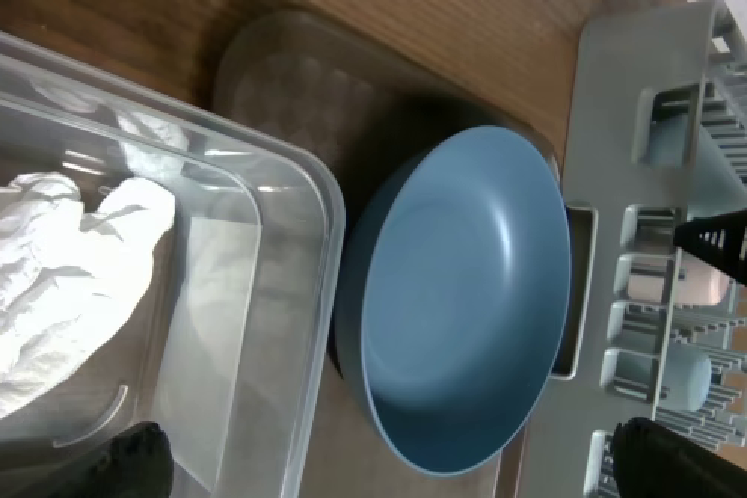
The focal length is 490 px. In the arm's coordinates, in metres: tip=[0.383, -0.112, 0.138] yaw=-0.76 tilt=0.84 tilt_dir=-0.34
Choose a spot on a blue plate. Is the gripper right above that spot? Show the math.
Blue plate: at (453, 302)
Going straight down, the gripper lands at: (132, 320)
Gap right in the picture ~ 0.205 m
Gap up in the picture ~ -0.021 m, after correcting for the viewing angle (in raw pixels, the point is above the landing spot)
Picture right, in the arm's axes = (cos(yaw), sin(yaw)) = (cos(-0.76), sin(-0.76)) = (0.725, -0.689)
Picture up, in the arm's axes = (-sin(yaw), cos(yaw)) = (0.689, 0.725)
Move = gap right * picture right + gap up * picture up = 0.205 * (0.725, -0.689) + (-0.021) * (0.689, 0.725) = (0.134, -0.156) m
Goal = tip + move = (0.383, -0.112) + (0.134, -0.156) = (0.517, -0.268) m
Length of the move = sqrt(0.134**2 + (-0.156)**2) = 0.206 m
Lined up (within 0.02 m)? 0.206 >= 0.02, so no
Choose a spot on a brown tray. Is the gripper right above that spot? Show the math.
Brown tray: at (316, 85)
Going straight down, the gripper lands at: (132, 320)
Gap right in the picture ~ 0.092 m
Gap up in the picture ~ 0.104 m
Picture right, in the arm's axes = (cos(yaw), sin(yaw)) = (cos(-0.76), sin(-0.76)) = (0.725, -0.689)
Picture up, in the arm's axes = (-sin(yaw), cos(yaw)) = (0.689, 0.725)
Move = gap right * picture right + gap up * picture up = 0.092 * (0.725, -0.689) + 0.104 * (0.689, 0.725) = (0.138, 0.012) m
Goal = tip + move = (0.383, -0.112) + (0.138, 0.012) = (0.521, -0.100) m
Length of the move = sqrt(0.138**2 + 0.012**2) = 0.139 m
Lined up (within 0.02 m)? 0.139 >= 0.02, so no
